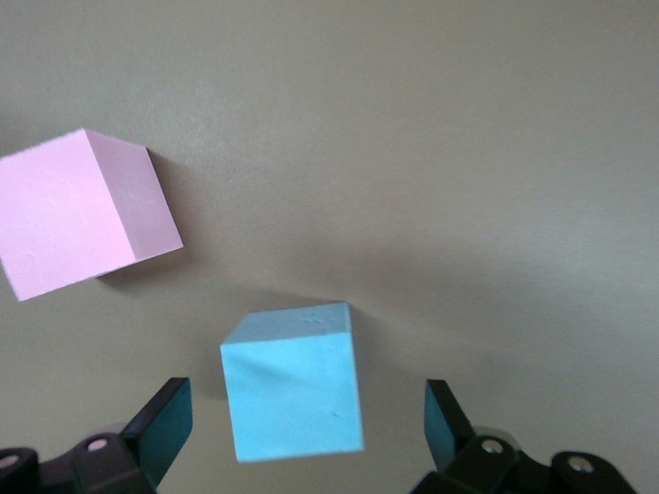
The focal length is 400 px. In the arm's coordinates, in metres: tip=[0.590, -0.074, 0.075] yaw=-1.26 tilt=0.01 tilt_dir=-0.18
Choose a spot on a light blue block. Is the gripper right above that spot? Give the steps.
Light blue block: pixel (286, 359)
Spot straight below the gripper: (310, 380)
Gap right in the image ≈ -0.011 m
Gap up in the image ≈ 0.010 m
Image right, in the arm's axes = (cos(yaw), sin(yaw)) = (cos(-1.26), sin(-1.26)) = (0.306, -0.952)
Image up, in the arm's axes = (-sin(yaw), cos(yaw)) = (0.952, 0.306)
Move = gap right * image right + gap up * image up = -0.011 * (0.306, -0.952) + 0.010 * (0.952, 0.306) = (0.006, 0.014) m
New position = tip + move = (0.590, -0.074) + (0.006, 0.014) = (0.596, -0.060) m
Length of the move = sqrt(0.006^2 + 0.014^2) = 0.015 m
Lined up (within 0.02 m)? 0.015 < 0.02, so yes
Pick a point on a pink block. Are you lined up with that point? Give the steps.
Pink block: pixel (85, 213)
Spot straight below the gripper: (310, 380)
Gap right in the image ≈ -0.098 m
Gap up in the image ≈ 0.080 m
Image right, in the arm's axes = (cos(yaw), sin(yaw)) = (cos(-1.26), sin(-1.26)) = (0.306, -0.952)
Image up, in the arm's axes = (-sin(yaw), cos(yaw)) = (0.952, 0.306)
Move = gap right * image right + gap up * image up = -0.098 * (0.306, -0.952) + 0.080 * (0.952, 0.306) = (0.046, 0.118) m
New position = tip + move = (0.590, -0.074) + (0.046, 0.118) = (0.636, 0.044) m
Length of the move = sqrt(0.046^2 + 0.118^2) = 0.127 m
Lined up (within 0.02 m)? 0.127 >= 0.02, so no
